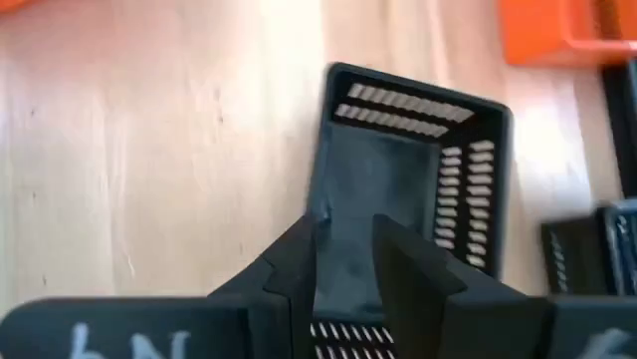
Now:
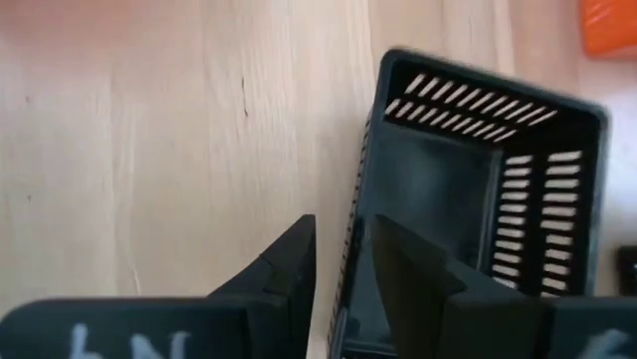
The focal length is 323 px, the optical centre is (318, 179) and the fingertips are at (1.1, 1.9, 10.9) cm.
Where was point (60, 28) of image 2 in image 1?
[58, 49]
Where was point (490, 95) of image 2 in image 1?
[419, 98]
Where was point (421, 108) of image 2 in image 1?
[366, 110]
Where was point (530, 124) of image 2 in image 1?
[457, 121]
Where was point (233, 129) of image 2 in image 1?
[210, 134]
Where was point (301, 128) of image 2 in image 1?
[267, 129]
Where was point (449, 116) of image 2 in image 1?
[391, 116]
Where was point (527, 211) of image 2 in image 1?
[457, 192]
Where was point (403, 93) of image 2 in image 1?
[349, 98]
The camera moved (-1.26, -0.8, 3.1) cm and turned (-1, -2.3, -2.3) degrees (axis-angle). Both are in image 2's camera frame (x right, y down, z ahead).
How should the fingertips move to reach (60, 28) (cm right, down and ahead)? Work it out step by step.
In image 1: (58, 49)
Lens distortion: small
Without the rotation = (58, 49) rotated by (1, 2.3, 2.3) degrees = (82, 37)
Parallax in x = 82 - 60 = 22 px
Pixels from centre = 82 - 318 = -236 px
Depth = (focal length * move right - pixels from centre * move ahead) / parallax = (323 * (-1.26) - (-236) * 3.1) / 22 = (-406.98 - (-731.6)) / 22 = 324.62 / 22 = 14.8 cm
Right of the camera ≈ -12.0 cm
Down from the camera ≈ -7.0 cm
From the fingertips = (right, down, depth) - fingertips = (-12.0, -7.0, 14.8) - (1.1, 1.9, 10.9) = (-13.1, -8.9, 3.9) cm
Is that point where the fingertips would close? no
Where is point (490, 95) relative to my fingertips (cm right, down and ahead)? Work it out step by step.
In image 1: (419, 98)
Lens distortion: small
Without the rotation = (419, 98) rotated by (1, 2.3, 2.3) degrees = (437, 95)
Parallax in x = 437 - 490 = -53 px
Pixels from centre = 437 - 318 = 119 px
Depth = (focal length * move right - pixels from centre * move ahead) / parallax = (323 * (-1.26) - 119 * 3.1) / (-53) = (-406.98 - 368.9) / (-53) = -775.88 / (-53) = 14.6 cm
Right of the camera ≈ 7.9 cm
Down from the camera ≈ -3.9 cm
From the fingertips = (right, down, depth) - fingertips = (7.9, -3.9, 14.6) - (1.1, 1.9, 10.9) = (6.8, -5.8, 3.7) cm
Is that point where the fingertips would close? no
